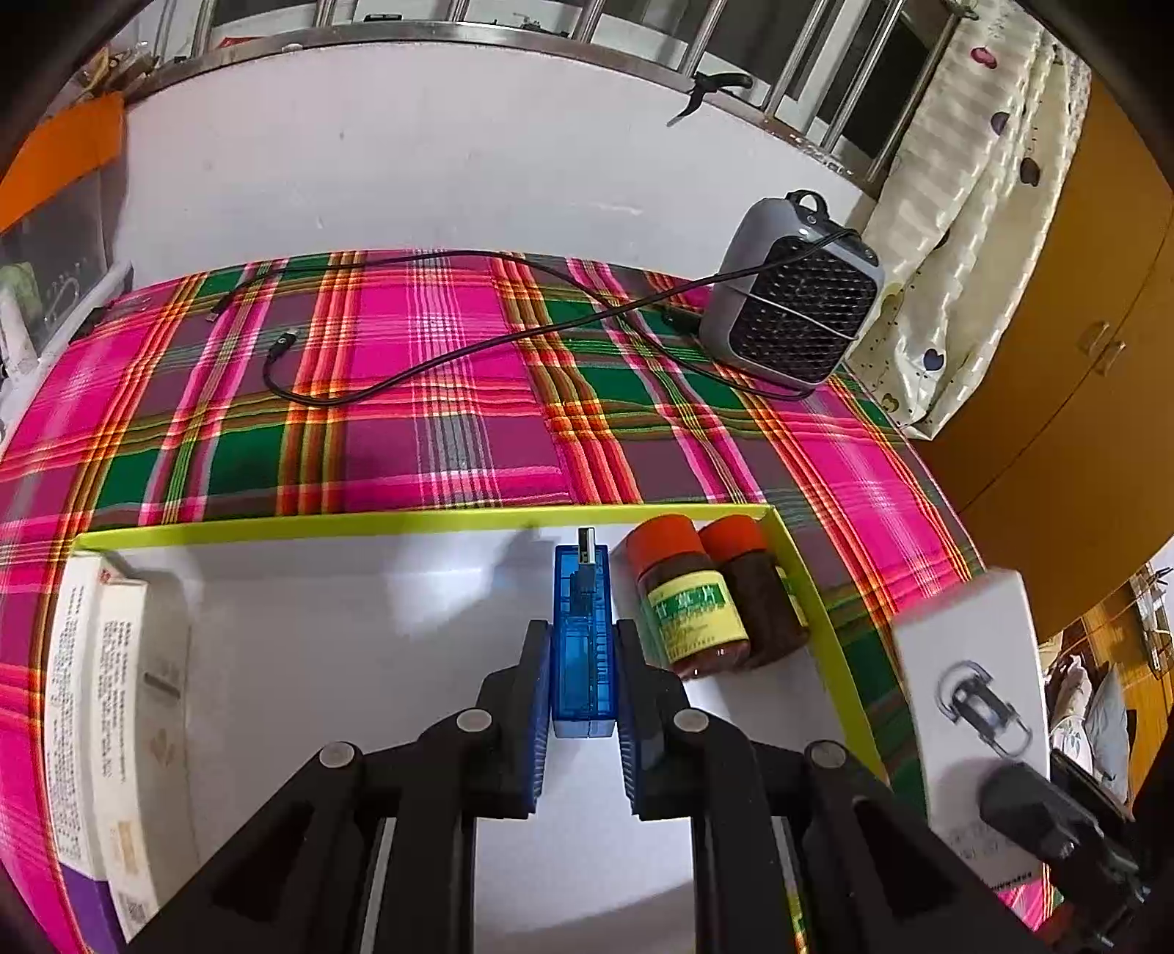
- What gripper opening do I need for the blue USB module in metres? Tell me briefly.
- Somewhere near 0.016 meters.
- Checking: how far is the yellow-rimmed box from my camera right now in metres? Tell me briefly.
- Maybe 0.136 meters.
- What's the spatial distance between the yellow-rimmed box at (441, 520) and the blue USB module at (582, 624) in metres? Tell me briefly.
- approx 0.055 meters
